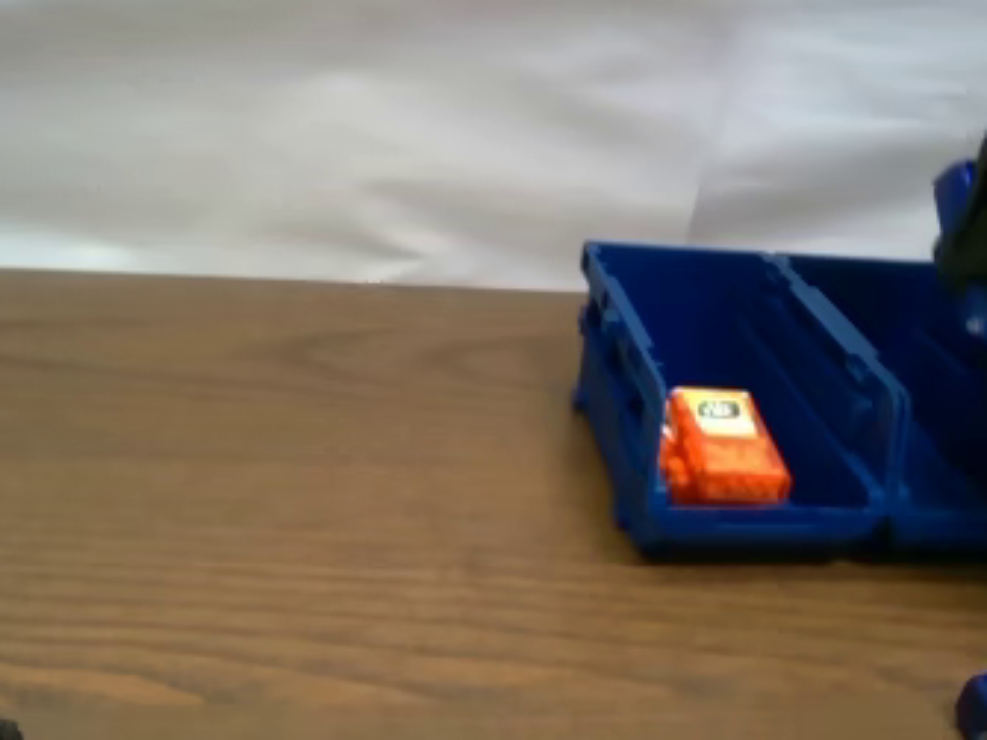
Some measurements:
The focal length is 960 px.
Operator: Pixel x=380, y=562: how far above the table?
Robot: 0.0 cm
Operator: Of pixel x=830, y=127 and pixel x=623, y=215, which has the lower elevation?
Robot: pixel x=623, y=215
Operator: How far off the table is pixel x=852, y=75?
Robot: 15.2 cm
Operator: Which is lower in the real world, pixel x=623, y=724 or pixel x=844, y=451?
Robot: pixel x=623, y=724
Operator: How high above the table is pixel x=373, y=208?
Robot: 5.1 cm
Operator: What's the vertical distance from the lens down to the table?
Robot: 25.1 cm
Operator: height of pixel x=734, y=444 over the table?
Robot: 4.9 cm
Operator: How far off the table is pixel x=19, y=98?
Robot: 10.3 cm
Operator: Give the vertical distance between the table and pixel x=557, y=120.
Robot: 11.3 cm
